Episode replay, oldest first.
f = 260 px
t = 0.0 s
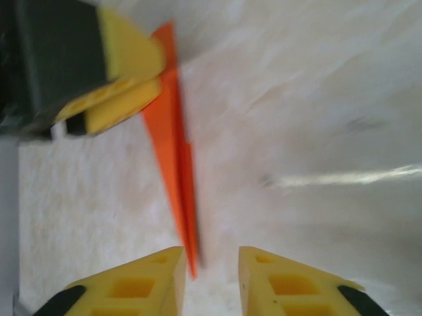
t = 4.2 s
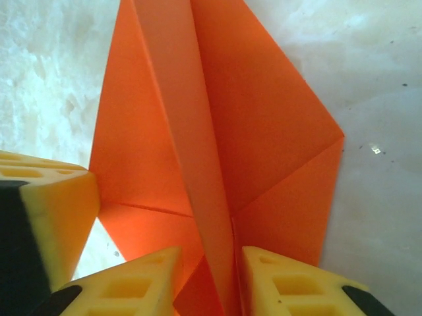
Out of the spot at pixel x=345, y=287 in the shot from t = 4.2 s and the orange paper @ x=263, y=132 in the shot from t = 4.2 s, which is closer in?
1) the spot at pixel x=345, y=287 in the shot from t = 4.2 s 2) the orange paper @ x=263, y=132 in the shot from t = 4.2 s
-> 1)
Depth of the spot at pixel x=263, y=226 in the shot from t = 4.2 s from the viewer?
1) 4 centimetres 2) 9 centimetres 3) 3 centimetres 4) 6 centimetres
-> 2)
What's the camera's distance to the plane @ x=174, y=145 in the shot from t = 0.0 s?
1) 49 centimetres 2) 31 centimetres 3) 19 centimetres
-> 3)
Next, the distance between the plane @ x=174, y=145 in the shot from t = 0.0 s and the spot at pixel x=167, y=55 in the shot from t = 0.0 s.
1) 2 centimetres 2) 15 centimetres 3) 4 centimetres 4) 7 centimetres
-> 4)
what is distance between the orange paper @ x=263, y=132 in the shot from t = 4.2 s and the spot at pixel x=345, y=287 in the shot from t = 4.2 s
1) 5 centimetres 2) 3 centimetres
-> 1)
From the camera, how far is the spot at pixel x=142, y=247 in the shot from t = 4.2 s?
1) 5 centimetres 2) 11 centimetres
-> 2)
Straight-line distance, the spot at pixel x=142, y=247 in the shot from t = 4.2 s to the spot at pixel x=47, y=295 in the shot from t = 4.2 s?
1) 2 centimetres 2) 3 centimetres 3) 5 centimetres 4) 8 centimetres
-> 3)
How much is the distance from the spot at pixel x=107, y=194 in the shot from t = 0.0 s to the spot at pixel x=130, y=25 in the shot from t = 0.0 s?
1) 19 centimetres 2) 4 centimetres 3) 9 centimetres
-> 1)
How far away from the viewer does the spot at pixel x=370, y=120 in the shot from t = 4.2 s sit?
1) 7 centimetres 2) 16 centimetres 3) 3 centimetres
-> 1)
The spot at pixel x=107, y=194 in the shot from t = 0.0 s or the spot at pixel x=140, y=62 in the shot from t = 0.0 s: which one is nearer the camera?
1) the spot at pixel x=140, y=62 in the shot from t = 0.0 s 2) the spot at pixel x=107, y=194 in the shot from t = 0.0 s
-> 1)
